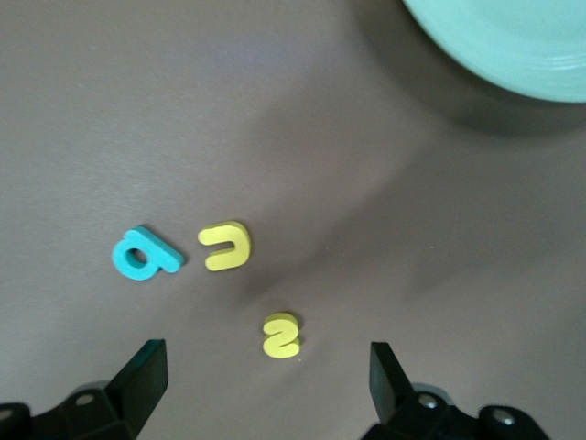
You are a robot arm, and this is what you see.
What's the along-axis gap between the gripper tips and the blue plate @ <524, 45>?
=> 1.7 cm forward.
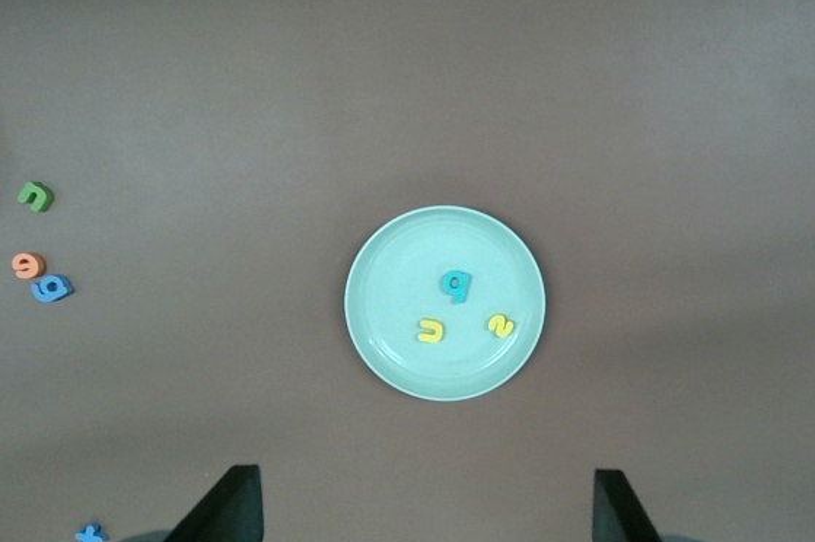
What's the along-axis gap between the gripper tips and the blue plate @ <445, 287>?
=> 41.8 cm forward.
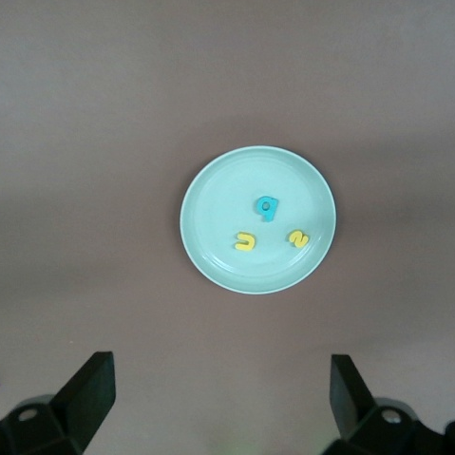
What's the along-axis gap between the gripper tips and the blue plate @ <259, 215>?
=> 33.0 cm forward.
